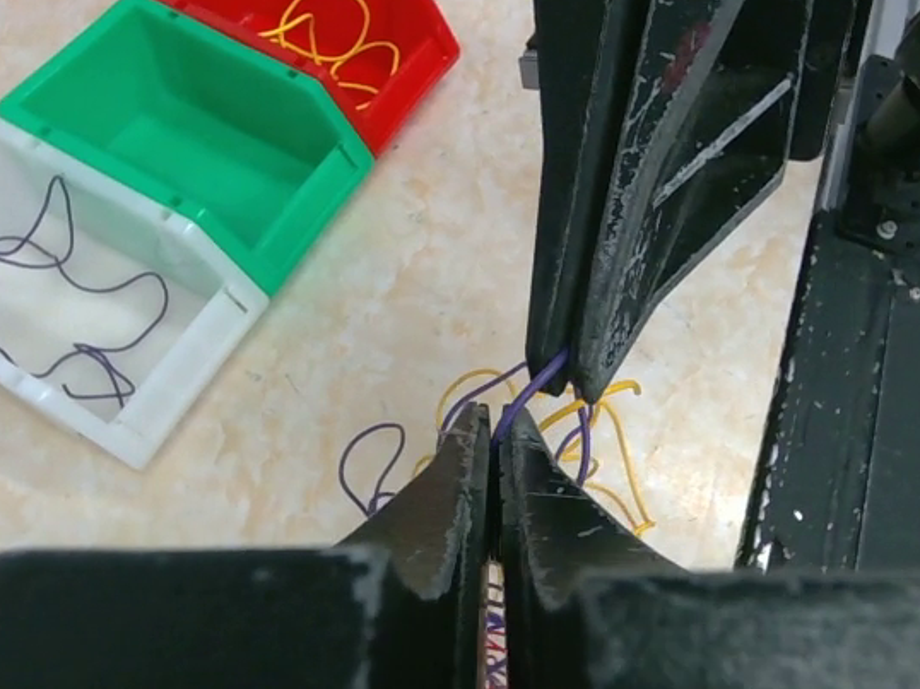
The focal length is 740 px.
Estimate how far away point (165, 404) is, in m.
0.399
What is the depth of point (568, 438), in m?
0.443
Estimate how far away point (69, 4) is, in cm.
55.6
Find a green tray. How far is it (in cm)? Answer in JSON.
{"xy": [214, 129], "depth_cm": 51.9}
